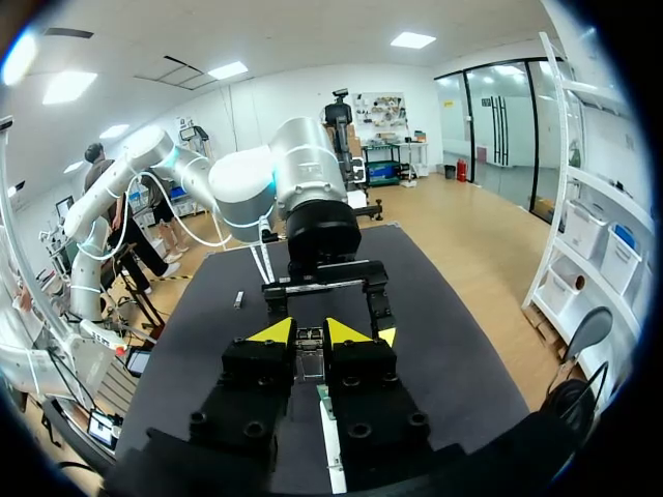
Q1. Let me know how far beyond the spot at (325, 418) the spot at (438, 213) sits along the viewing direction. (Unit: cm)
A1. 212 cm

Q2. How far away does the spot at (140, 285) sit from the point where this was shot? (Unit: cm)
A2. 175 cm

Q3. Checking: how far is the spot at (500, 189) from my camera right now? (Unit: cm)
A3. 251 cm

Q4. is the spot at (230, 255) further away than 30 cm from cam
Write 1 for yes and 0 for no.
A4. 1

